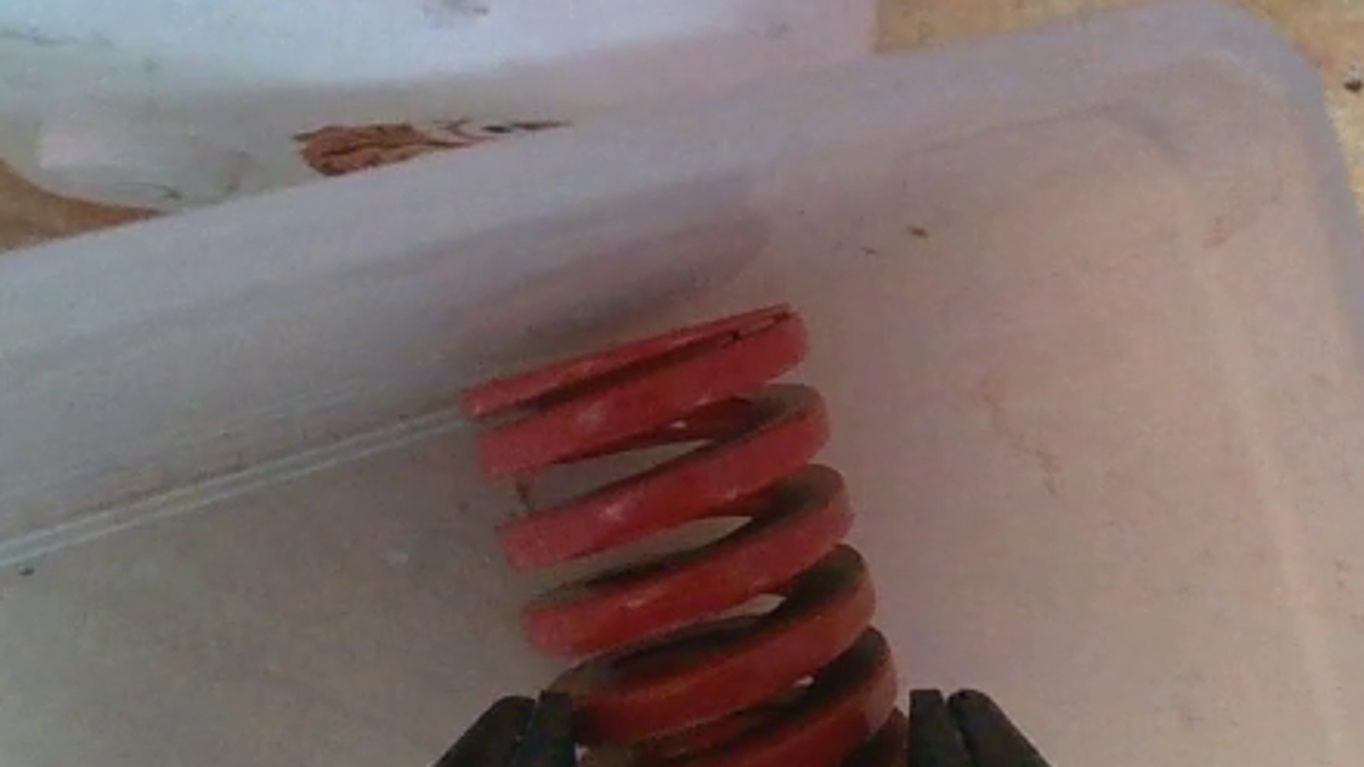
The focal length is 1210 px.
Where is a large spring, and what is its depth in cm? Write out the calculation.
Position in the image: (737, 725)
Opposite edges: (576, 703), (866, 627)
Size in pixels = √((866 − 576)² + (703 − 627)²) = 300 px
Physical size ≈ 2.3 cm
Distance = focal length × physical size / size in pixels = 1210 × 2.3 / 300 = 9.3 cm
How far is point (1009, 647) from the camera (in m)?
0.134
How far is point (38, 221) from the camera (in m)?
0.105
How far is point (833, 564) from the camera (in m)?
0.095
